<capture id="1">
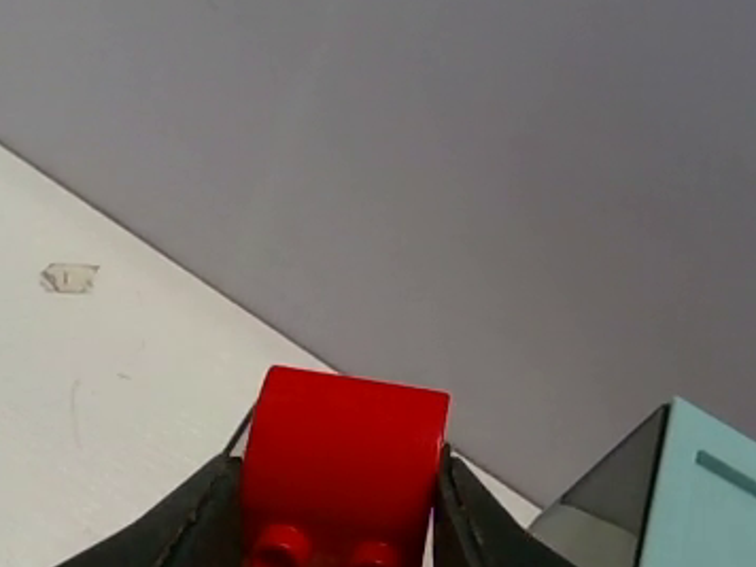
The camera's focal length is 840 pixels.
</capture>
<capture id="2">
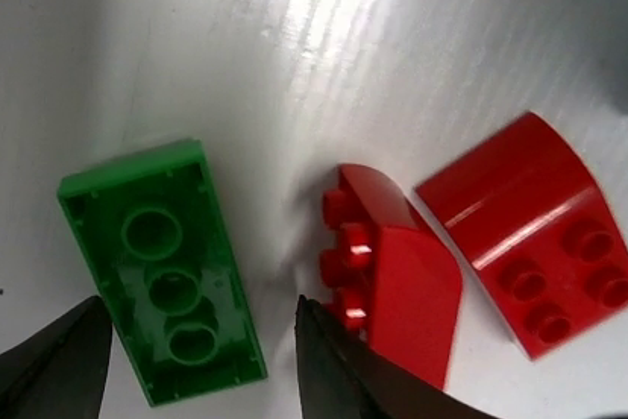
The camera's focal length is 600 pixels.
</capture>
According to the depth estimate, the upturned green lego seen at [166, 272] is 13 cm from the camera.
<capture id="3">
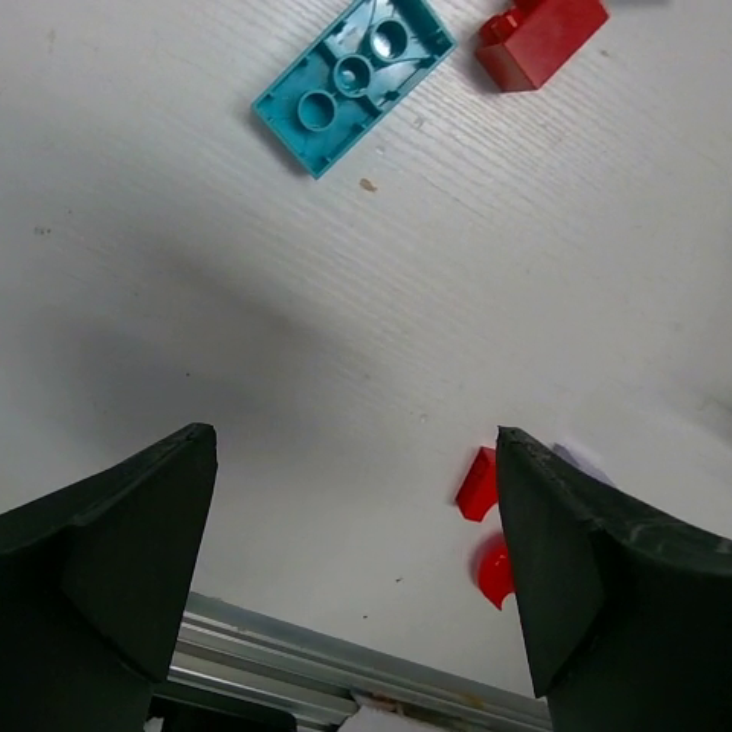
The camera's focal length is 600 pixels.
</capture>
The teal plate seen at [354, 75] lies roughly 13 cm from the fingertips.
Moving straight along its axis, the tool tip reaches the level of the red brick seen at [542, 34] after 12 cm.
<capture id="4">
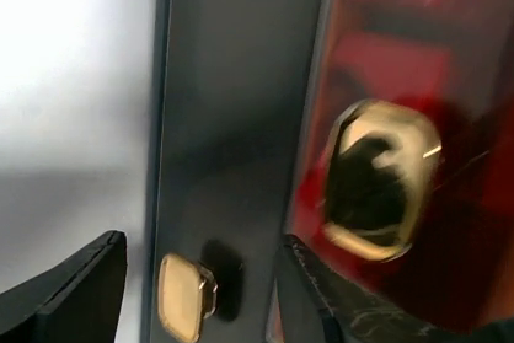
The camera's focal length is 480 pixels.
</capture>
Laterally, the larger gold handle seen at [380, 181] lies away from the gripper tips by 5 cm right.
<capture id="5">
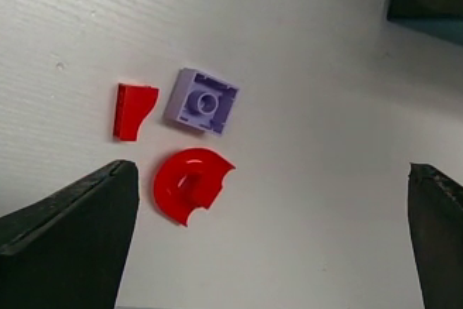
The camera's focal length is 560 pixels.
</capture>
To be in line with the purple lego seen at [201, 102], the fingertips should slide 5 cm left.
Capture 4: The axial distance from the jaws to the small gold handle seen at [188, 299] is 1 cm.
